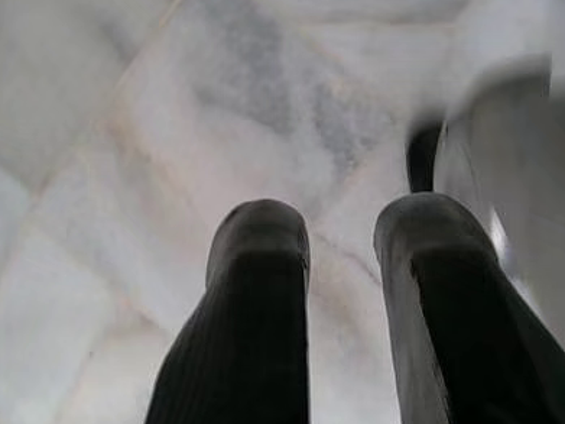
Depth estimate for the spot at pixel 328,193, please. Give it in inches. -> 25 inches.
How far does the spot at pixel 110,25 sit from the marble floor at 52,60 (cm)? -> 8 centimeters.
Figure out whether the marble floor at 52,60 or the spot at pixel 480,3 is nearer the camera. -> The spot at pixel 480,3.
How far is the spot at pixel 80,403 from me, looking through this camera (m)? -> 0.73 meters.
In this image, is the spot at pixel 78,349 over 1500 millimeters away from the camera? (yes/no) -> No.
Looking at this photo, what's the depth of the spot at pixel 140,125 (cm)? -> 65 centimeters.
